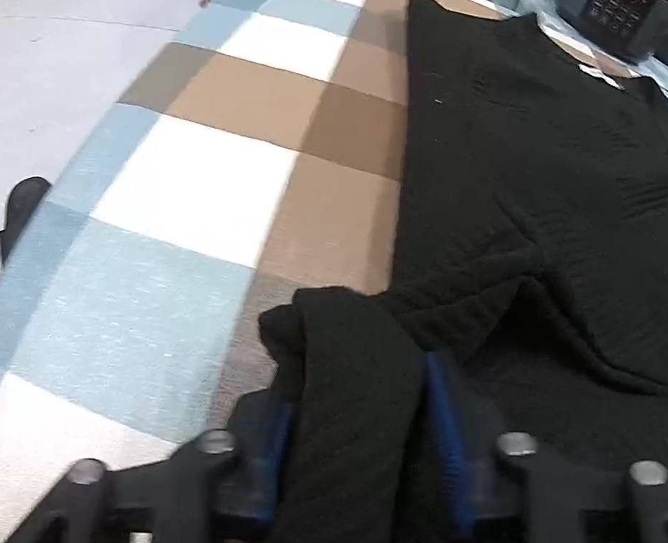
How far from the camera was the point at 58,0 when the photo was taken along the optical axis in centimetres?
105.7

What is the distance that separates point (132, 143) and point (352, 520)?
0.516 ft

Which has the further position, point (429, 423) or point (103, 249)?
point (103, 249)

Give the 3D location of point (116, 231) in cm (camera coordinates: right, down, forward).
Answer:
(-7.5, -1.3, 14.0)

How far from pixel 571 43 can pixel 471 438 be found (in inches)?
18.53

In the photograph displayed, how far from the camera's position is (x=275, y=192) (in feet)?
0.546

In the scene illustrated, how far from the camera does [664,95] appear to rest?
33.8 cm

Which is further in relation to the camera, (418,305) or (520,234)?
(520,234)

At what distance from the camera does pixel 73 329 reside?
4.66 inches

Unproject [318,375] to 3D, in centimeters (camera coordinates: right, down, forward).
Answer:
(-0.4, 2.4, 10.1)

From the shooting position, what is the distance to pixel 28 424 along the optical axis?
0.325 feet

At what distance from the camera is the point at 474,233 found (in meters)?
0.163

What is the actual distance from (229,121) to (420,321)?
121mm

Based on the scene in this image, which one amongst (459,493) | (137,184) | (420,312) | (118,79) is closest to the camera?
(459,493)

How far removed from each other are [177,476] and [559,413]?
0.400 feet

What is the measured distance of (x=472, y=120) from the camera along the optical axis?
205 mm

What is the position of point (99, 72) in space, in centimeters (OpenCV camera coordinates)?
(-57.5, -46.5, 89.0)

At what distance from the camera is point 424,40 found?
0.804ft

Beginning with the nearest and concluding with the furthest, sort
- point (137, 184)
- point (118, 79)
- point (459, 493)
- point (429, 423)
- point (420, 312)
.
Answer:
1. point (459, 493)
2. point (429, 423)
3. point (420, 312)
4. point (137, 184)
5. point (118, 79)

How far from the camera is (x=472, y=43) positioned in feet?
0.855

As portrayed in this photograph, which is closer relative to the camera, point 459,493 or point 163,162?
point 459,493

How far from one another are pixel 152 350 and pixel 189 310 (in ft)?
0.058

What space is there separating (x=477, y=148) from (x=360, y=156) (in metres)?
0.055
